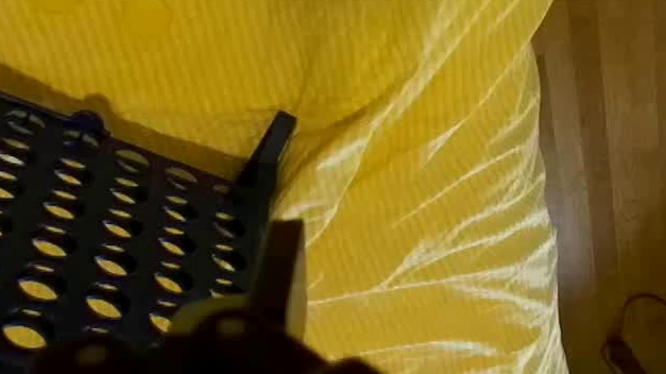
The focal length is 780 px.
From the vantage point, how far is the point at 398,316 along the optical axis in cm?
67.6

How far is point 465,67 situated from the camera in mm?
573

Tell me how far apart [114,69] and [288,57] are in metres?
0.120

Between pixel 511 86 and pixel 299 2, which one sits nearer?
pixel 299 2

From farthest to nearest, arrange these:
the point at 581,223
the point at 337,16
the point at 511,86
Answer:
the point at 581,223
the point at 511,86
the point at 337,16

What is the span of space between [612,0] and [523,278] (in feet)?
3.144

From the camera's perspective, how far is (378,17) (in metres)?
0.504

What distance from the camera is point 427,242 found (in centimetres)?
63.3

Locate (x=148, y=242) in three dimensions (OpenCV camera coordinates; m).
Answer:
(-0.111, 0.033, 0.478)

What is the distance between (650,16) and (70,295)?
55.12 inches

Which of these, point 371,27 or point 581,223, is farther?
point 581,223

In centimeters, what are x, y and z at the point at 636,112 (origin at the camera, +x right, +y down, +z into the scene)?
(65.7, -16.2, 164.8)

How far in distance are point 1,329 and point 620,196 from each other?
1619 mm

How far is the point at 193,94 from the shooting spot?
1.842 feet

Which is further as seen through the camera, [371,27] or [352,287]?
[352,287]

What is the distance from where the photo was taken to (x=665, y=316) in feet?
6.632

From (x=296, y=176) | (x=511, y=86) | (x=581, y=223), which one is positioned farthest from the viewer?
(x=581, y=223)

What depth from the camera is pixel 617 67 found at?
157.5 cm

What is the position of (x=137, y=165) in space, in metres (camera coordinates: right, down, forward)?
(-0.133, -0.015, 0.538)

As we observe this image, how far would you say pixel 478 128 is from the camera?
607 mm

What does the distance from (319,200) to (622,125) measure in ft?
4.173

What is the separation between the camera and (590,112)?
1.632 m

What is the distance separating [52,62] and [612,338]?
183.6cm
